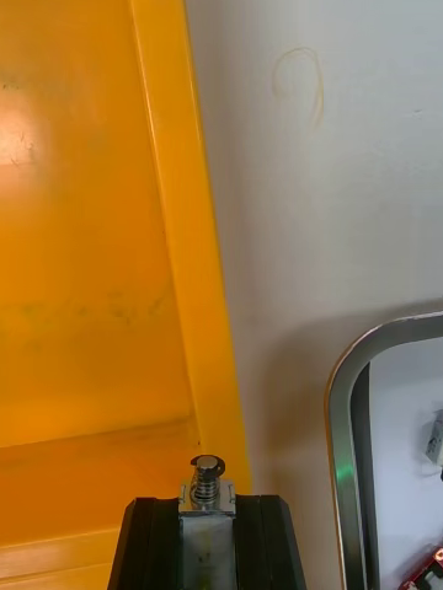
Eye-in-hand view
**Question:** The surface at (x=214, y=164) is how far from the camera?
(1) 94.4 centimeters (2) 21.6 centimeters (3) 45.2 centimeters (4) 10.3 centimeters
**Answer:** 2

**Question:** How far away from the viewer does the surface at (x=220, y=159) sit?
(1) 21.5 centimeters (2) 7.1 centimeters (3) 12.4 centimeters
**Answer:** 1

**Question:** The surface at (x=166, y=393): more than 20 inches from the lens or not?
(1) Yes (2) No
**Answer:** 2

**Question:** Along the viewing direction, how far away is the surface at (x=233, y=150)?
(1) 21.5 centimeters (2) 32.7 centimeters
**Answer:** 1

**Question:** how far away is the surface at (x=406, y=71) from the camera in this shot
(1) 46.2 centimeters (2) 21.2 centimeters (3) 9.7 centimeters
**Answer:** 2

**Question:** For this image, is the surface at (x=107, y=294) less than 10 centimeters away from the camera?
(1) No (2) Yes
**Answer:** 1

